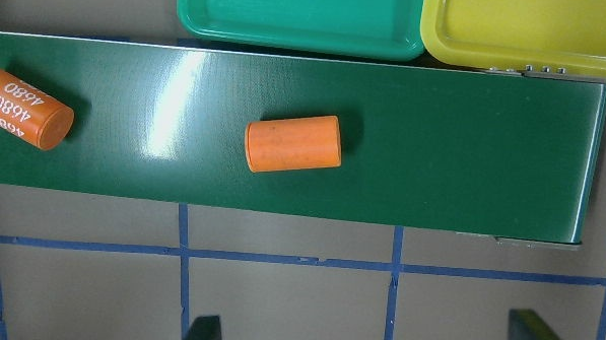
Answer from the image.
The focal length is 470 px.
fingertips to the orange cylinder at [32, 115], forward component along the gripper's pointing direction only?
Around 267 millimetres to go.
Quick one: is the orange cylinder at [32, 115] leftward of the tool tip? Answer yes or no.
Yes.
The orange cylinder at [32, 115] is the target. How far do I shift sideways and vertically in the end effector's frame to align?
It's 275 millimetres left and 63 millimetres up in the gripper's frame.
